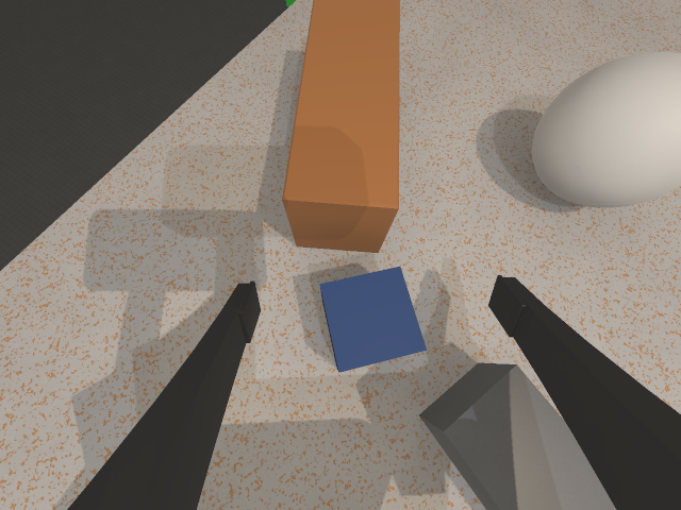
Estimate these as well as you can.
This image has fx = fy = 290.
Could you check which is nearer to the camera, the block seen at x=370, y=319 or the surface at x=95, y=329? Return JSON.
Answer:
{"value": "block seen at x=370, y=319"}
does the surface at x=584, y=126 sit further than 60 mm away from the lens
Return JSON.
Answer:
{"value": true}
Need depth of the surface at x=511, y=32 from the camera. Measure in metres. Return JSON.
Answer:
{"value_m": 0.211}
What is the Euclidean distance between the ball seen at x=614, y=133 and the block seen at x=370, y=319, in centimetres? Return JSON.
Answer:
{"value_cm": 12.1}
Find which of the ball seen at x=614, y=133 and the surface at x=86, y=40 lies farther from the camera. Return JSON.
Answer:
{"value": "surface at x=86, y=40"}
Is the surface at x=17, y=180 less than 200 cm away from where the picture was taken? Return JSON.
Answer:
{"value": true}
